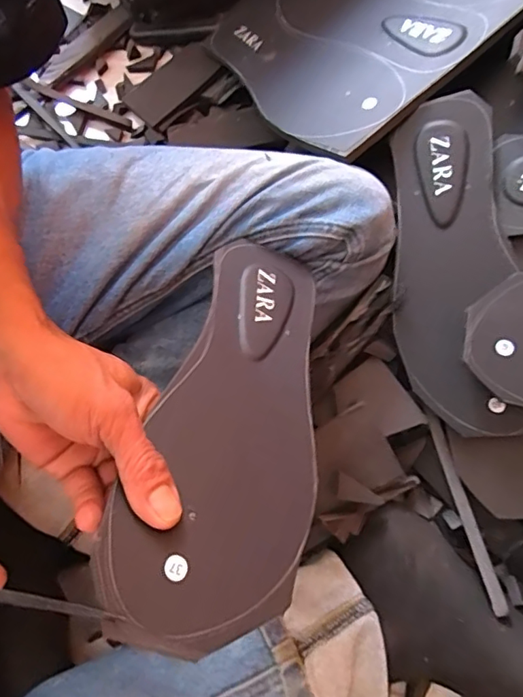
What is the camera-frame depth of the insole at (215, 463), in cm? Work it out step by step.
Edges: (284, 256), (173, 656)
Real size across the view: about 24.2 cm
Apparent size = sqrt((284 - 173)^2 + (656 - 256)^2) = 415 px
Focal length: about 520 px
Depth = focal length * real size / apparent size = 520 * 24.2 / 415 = 30.3 cm
